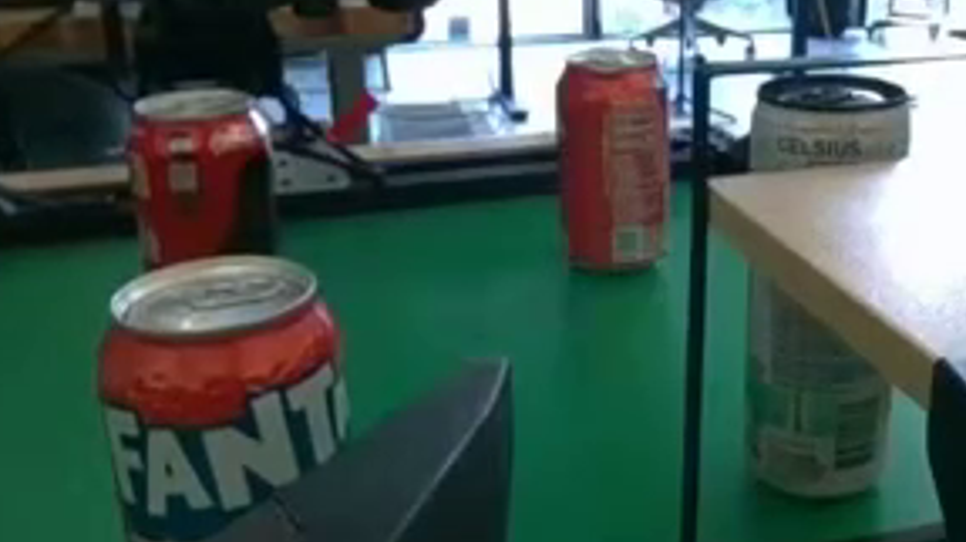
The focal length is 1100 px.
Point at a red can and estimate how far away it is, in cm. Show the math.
Position in the image: (223, 422)
Opposite edges: (107, 425), (341, 380)
Span in pixels = √((341 − 107)² + (425 − 380)²) = 238 px
Actual span ≈ 6.3 cm
Depth = focal length × actual span ÷ span in pixels = 1100 × 6.3 ÷ 238 = 29.1 cm
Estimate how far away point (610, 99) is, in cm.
60.7
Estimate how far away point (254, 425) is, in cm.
29.9
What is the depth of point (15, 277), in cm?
62.7
